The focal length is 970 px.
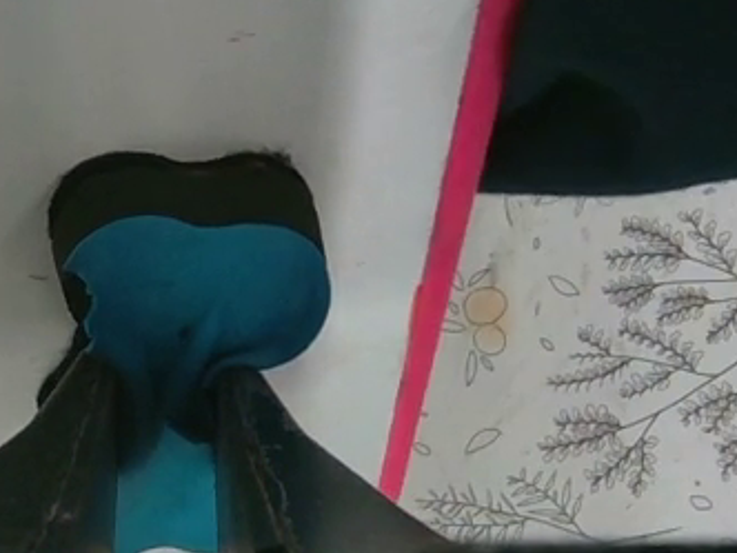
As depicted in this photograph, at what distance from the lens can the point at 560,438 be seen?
11.81 inches

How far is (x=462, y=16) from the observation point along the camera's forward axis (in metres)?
0.126

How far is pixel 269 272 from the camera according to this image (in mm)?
126

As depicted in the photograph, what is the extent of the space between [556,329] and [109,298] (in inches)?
7.75

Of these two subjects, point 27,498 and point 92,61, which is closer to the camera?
point 27,498

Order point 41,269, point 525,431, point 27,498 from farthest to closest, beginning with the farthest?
point 525,431
point 41,269
point 27,498

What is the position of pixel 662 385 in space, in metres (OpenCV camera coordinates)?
(0.084, 0.032, 0.308)

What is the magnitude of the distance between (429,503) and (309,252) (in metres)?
0.179

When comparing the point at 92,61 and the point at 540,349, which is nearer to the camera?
the point at 92,61

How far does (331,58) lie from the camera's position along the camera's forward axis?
0.124 m

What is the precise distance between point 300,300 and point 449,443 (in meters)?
0.172

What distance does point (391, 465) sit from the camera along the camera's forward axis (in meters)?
0.187

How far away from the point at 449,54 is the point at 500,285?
0.170 m

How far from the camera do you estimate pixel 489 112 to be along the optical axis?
0.139 metres

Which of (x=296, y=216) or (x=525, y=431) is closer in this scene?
(x=296, y=216)

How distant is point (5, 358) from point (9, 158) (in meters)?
0.046

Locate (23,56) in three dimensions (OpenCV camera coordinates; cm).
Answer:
(-4.2, -2.7, 11.0)

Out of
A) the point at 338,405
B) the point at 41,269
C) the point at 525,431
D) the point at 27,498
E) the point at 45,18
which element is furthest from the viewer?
the point at 525,431

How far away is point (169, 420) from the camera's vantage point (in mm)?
131

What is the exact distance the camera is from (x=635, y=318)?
0.305 m

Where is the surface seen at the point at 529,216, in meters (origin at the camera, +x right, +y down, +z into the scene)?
(0.045, -0.018, 0.297)

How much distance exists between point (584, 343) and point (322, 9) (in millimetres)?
202

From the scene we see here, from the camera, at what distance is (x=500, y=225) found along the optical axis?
0.968 feet
